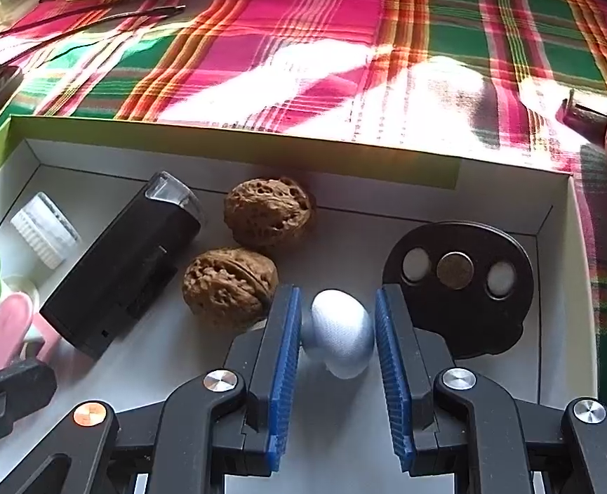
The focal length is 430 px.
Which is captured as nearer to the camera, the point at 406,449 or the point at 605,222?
the point at 406,449

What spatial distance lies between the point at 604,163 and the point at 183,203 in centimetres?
18.0

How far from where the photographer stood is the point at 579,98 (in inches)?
7.01

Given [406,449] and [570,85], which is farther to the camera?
[570,85]

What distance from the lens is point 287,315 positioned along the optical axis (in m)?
0.107

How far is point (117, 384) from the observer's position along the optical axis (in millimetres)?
133

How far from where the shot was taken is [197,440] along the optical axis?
68 mm

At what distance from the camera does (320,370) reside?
0.427 ft

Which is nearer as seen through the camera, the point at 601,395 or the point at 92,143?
the point at 601,395

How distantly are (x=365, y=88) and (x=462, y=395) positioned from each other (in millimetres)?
166

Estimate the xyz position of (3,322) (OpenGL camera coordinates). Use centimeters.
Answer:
(-10.2, -2.9, -12.0)

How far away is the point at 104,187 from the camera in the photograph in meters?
0.180

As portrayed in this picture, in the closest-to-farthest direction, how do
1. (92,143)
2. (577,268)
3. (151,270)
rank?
(577,268) → (151,270) → (92,143)

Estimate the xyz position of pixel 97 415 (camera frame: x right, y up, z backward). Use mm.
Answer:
(-39, -33, -72)

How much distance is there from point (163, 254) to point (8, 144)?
0.116 metres

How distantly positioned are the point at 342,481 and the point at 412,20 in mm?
254

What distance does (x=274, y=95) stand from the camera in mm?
205

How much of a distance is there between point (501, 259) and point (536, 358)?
0.122 ft

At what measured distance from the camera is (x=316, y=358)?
119 millimetres

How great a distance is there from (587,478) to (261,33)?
26.6 centimetres

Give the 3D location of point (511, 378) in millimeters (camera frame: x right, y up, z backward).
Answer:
(63, -43, -119)

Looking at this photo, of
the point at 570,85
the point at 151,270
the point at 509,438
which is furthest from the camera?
the point at 570,85

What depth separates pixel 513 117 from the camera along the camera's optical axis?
181 mm
